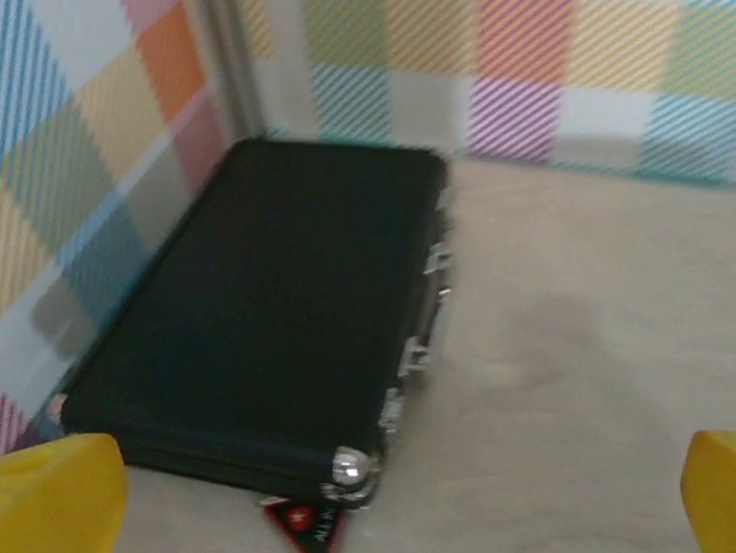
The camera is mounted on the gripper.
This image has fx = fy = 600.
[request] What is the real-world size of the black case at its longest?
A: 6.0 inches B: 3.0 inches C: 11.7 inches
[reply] C
